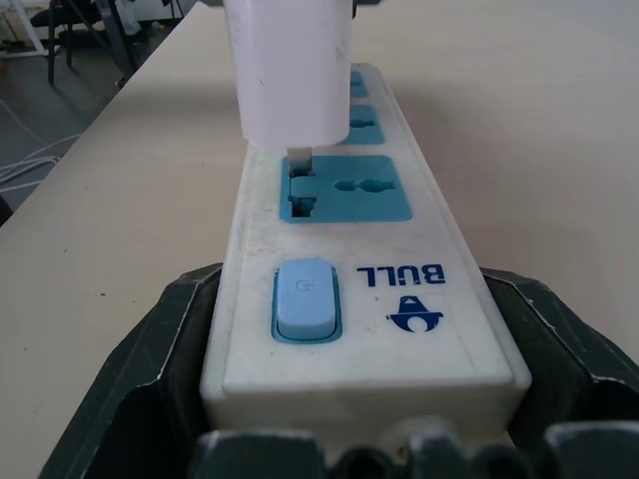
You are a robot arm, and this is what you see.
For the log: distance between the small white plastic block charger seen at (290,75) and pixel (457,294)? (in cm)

5.1

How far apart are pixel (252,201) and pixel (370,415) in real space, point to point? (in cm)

5.7

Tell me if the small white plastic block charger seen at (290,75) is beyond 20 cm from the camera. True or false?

false

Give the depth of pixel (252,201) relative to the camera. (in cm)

9.8

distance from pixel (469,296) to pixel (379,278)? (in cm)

1.7

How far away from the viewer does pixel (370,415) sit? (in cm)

6.5

